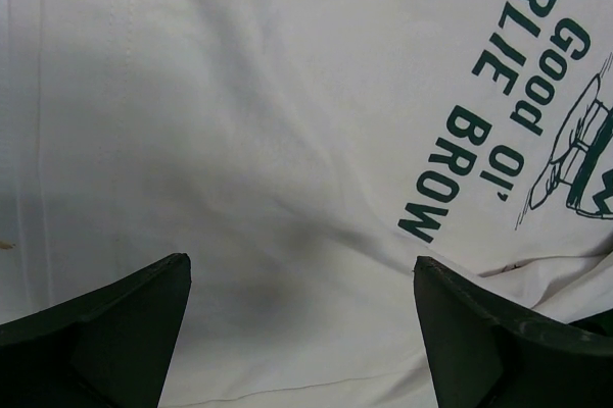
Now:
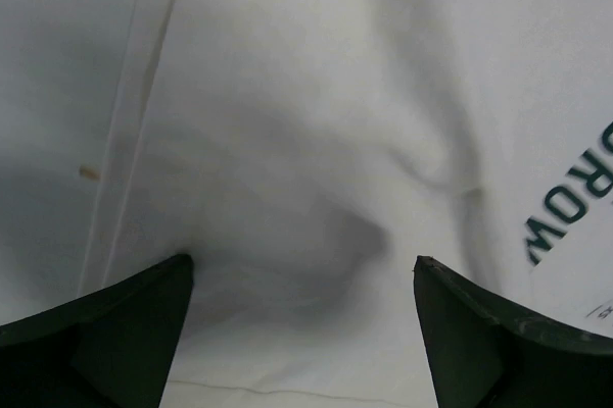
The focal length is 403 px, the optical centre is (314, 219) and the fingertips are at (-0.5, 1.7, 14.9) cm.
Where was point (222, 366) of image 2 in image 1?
[186, 384]
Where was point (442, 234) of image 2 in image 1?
[340, 232]
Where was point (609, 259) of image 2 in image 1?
[497, 225]
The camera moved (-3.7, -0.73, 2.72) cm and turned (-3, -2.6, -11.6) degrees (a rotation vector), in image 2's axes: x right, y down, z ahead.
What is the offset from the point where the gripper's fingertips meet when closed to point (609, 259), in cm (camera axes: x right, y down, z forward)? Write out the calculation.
In image 1: (497, 225)
Lens distortion: small
Corrected for the turn = (497, 225) rotated by (3, 2.6, 11.6) degrees = (516, 243)
Parallax in x = 516 - 609 = -93 px
Pixels from centre = 516 - 314 = 202 px
Depth = (focal length * move right - pixels from centre * move ahead) / parallax = (403 * (-3.7) - 202 * 2.72) / (-93) = (-1491.1 - 549.44) / (-93) = -2040.54 / (-93) = 21.9 cm
Right of the camera ~ 16.3 cm
Down from the camera ~ 2.2 cm
From the fingertips = (right, down, depth) - fingertips = (16.3, 2.2, 21.9) - (-0.5, 1.7, 14.9) = (16.8, 0.5, 7.0) cm
Is that point where the fingertips would close? no
